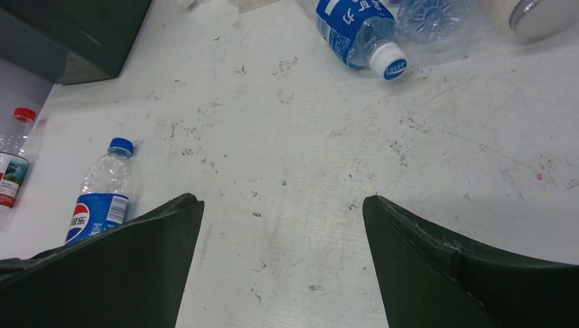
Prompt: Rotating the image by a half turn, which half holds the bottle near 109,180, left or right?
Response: right

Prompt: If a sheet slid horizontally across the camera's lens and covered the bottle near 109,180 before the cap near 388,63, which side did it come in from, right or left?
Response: left

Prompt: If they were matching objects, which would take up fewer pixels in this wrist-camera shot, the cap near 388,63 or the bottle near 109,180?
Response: the bottle

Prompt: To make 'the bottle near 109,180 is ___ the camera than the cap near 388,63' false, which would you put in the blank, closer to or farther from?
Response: closer to

